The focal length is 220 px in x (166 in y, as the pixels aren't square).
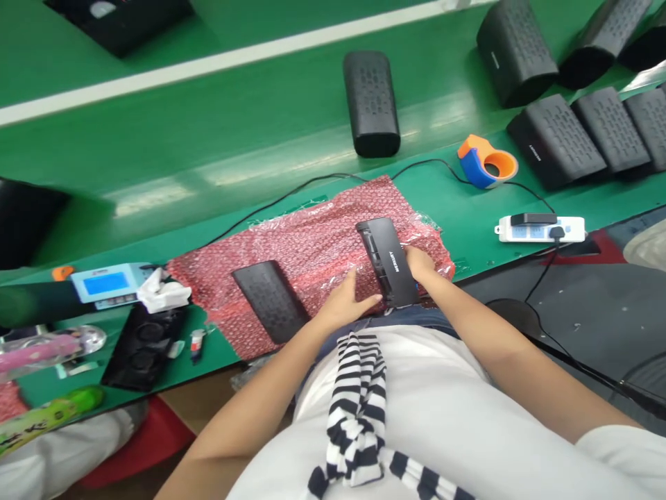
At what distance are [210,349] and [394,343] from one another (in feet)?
1.497

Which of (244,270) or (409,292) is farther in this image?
(244,270)

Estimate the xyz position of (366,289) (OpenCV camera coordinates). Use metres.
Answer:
(0.076, 0.121, 0.497)

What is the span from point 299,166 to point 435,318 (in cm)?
52.3

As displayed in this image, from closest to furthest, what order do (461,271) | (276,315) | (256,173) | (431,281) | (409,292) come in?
(431,281) → (409,292) → (461,271) → (276,315) → (256,173)

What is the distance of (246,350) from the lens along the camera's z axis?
0.558 metres

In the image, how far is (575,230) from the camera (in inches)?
14.69

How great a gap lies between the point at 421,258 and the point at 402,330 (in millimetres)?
178

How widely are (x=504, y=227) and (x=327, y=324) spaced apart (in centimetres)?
45.9

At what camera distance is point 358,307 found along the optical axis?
365mm

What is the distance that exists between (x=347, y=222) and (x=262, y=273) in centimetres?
23.0

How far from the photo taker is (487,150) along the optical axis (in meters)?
0.395

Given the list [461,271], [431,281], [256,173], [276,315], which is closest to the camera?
[431,281]

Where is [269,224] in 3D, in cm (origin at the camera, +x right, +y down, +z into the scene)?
(-13.0, -7.4, 54.5)

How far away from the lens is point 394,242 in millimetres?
397

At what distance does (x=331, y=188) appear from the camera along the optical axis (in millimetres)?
521

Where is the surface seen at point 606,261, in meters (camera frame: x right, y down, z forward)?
(1.781, 0.101, 1.003)

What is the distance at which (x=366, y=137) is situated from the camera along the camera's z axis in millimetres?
436

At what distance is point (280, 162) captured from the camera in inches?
21.73

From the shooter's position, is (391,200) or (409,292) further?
(391,200)

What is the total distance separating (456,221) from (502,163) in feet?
0.646

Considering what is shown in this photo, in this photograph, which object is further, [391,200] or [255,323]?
[255,323]

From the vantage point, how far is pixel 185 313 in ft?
1.929
